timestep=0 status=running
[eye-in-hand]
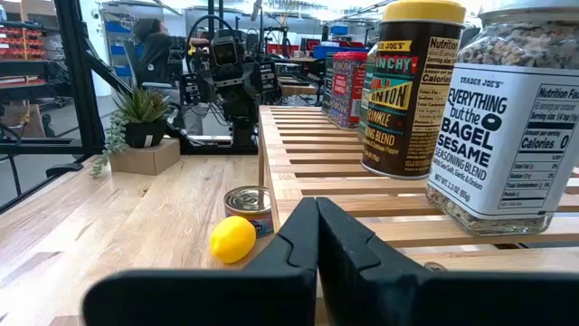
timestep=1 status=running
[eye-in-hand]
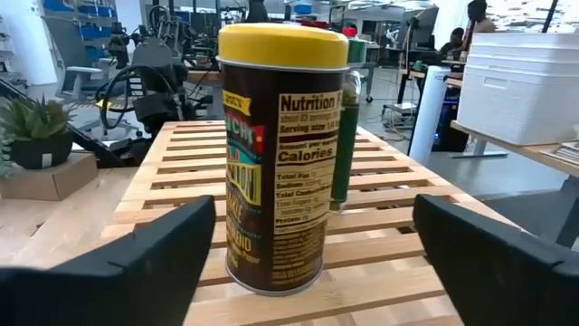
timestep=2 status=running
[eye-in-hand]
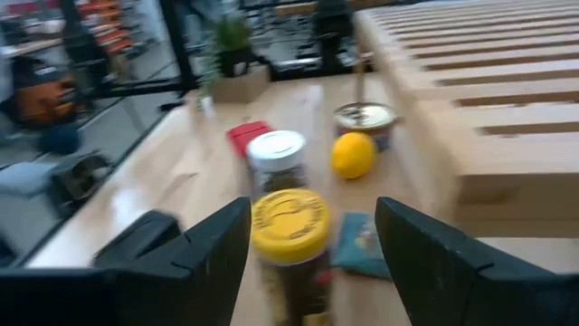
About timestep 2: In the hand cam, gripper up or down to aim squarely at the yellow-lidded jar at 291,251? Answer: down
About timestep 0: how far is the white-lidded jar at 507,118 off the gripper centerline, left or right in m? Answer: 0.08 m right
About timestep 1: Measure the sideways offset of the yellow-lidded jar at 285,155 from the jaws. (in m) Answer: 0.01 m left
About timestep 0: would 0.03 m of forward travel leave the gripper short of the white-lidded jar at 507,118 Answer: no
